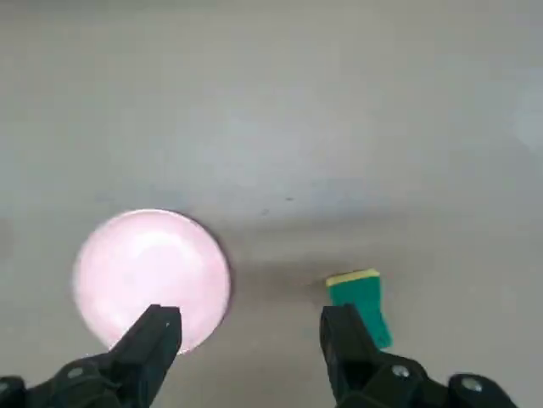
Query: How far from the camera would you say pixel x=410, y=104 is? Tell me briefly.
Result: Estimated at 439 mm.
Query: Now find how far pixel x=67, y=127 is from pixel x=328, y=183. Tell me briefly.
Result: Somewhere around 360 mm.
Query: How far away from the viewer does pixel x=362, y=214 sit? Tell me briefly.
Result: 447 mm or so.
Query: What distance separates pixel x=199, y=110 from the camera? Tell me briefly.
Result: 438 mm or so.
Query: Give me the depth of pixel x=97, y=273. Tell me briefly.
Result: Around 444 mm.
